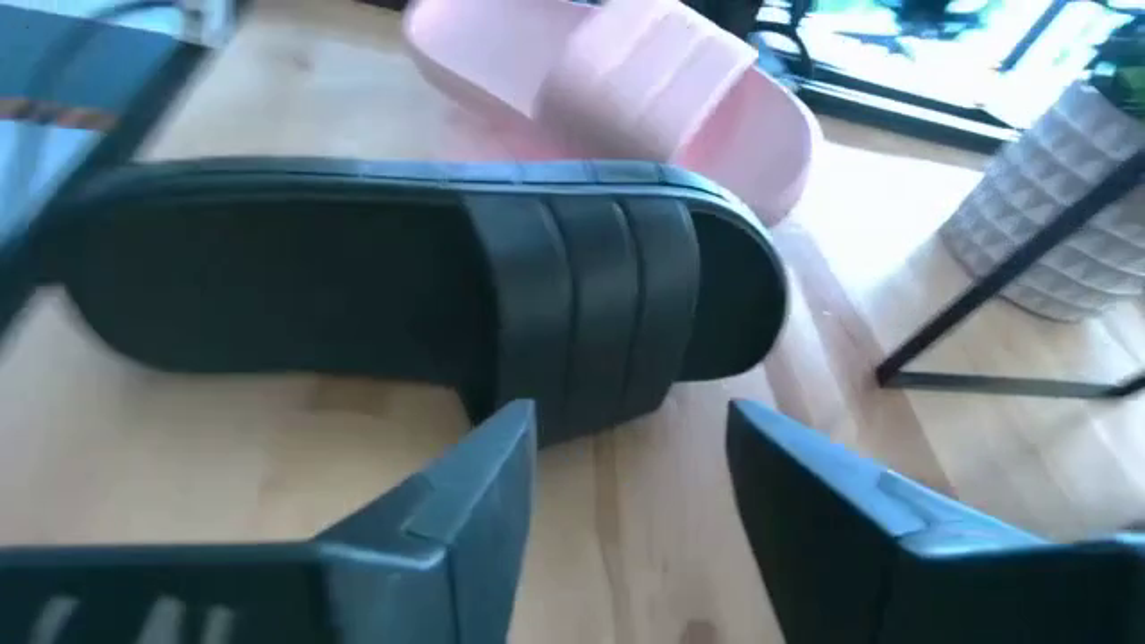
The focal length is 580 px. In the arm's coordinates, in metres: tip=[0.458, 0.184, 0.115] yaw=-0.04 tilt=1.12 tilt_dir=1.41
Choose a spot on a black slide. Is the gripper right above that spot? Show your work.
Black slide: at (432, 288)
Going straight down, the gripper lands at: (523, 617)
Gap right in the image ≈ -0.051 m
Gap up in the image ≈ 0.089 m
Image right, in the arm's axes = (cos(yaw), sin(yaw)) = (cos(-0.04), sin(-0.04)) = (0.999, -0.040)
Image up, in the arm's axes = (-sin(yaw), cos(yaw)) = (0.040, 0.999)
Move = gap right · image right + gap up · image up = -0.051 · (0.999, -0.040) + 0.089 · (0.040, 0.999) = (-0.047, 0.091) m
Target = tip + move = (0.458, 0.184) + (-0.047, 0.091) = (0.411, 0.275) m
Distance to move = √((-0.047)² + 0.091²) = 0.102 m
Lined up (within 0.02 m)? 0.102 ≥ 0.02, so no
